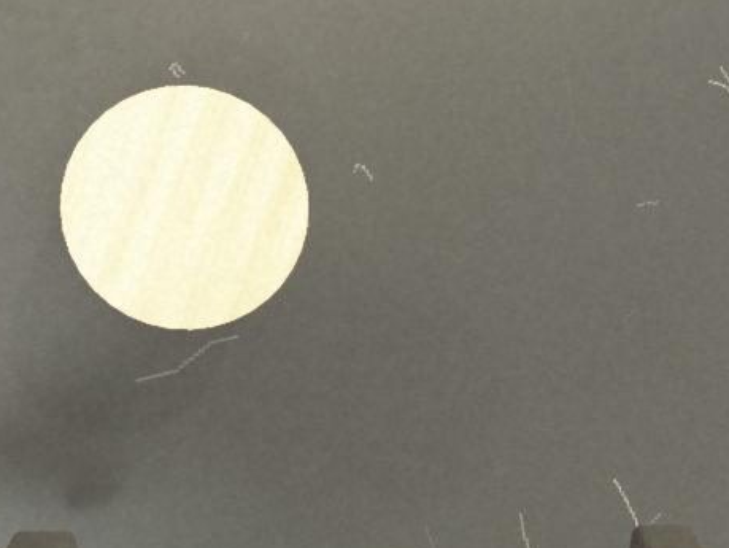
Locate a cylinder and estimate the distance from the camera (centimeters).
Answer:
(185, 207), 12.4 centimeters

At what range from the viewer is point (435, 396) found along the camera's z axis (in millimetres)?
173

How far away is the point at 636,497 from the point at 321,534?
7.9 cm

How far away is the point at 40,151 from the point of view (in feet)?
0.47

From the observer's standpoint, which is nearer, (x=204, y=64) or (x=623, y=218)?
(x=204, y=64)

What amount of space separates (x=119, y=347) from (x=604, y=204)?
0.362ft

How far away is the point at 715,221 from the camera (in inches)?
7.56

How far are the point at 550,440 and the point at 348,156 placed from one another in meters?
0.08

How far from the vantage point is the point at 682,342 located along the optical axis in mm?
192

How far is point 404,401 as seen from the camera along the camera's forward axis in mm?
171

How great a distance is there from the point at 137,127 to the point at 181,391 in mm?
57

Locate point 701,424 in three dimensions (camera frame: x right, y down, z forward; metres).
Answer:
(0.083, 0.037, 0.196)

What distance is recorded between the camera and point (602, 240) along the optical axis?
0.18 m

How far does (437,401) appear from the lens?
0.17 m

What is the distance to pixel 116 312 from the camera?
15.0 cm

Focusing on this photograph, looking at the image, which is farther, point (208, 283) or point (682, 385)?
point (682, 385)

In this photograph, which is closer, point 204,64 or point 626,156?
point 204,64

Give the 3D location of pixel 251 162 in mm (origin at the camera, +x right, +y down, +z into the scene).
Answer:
(-18, -18, 127)
